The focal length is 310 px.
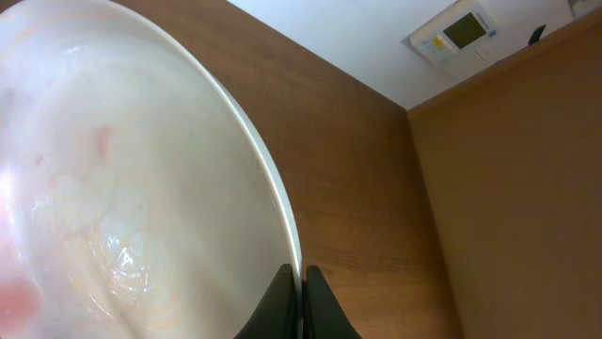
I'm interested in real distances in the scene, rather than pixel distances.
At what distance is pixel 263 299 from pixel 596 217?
0.705 metres

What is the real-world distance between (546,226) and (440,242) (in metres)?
0.198

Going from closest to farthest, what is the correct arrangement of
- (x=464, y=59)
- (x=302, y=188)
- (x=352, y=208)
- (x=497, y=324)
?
(x=302, y=188)
(x=352, y=208)
(x=497, y=324)
(x=464, y=59)

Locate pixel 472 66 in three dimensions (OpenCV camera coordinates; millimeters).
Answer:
(400, -234, 694)

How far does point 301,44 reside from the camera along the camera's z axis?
1.976 ft

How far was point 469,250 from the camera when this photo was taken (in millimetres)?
656

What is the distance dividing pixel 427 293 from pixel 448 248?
0.506ft

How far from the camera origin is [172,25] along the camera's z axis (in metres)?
0.406

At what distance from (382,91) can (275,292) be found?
75.8 cm

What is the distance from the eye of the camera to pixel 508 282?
0.597m

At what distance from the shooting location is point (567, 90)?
0.593 metres

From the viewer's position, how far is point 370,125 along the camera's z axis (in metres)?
0.670

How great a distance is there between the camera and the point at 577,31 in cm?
60.5

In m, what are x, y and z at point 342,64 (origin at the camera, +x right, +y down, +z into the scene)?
(0.097, -0.226, 0.664)

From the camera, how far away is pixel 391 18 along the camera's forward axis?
565 millimetres

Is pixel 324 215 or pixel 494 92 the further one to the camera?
pixel 494 92

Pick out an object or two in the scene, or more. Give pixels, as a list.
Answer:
- glossy pinkish-white plate (114, 188)

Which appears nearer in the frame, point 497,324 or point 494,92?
point 497,324
